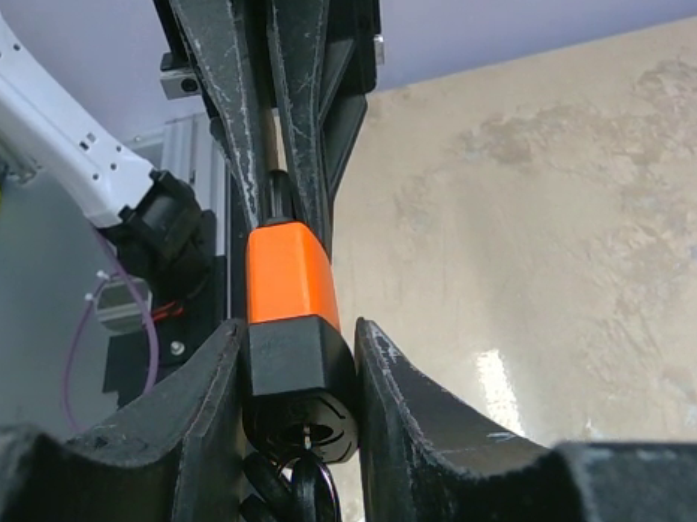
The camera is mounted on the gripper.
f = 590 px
Question: the surface at (x=646, y=311) vs the surface at (x=217, y=202), which is further away
a) the surface at (x=646, y=311)
b) the surface at (x=217, y=202)
Answer: b

Question: the surface at (x=320, y=130) vs the surface at (x=587, y=192), which is further away
a) the surface at (x=587, y=192)
b) the surface at (x=320, y=130)
Answer: a

Question: the surface at (x=284, y=127) vs the surface at (x=489, y=65), which is further away
a) the surface at (x=489, y=65)
b) the surface at (x=284, y=127)
Answer: a

Question: How far is the surface at (x=311, y=29) from where the picture was taken?
a) 148mm
b) 74mm
Answer: a

Question: Not the pixel distance, the real one: how far is the surface at (x=489, y=65) from the surface at (x=217, y=202)?
a) 396mm
b) 203mm
Answer: a

Question: Between the surface at (x=646, y=311) and the surface at (x=587, y=192), what's the distance?
a) 148mm
b) 245mm
Answer: a

Question: how far apart the surface at (x=311, y=29) and the surface at (x=320, y=130)
a) 146mm
b) 83mm
c) 47mm
d) 26mm
Answer: d

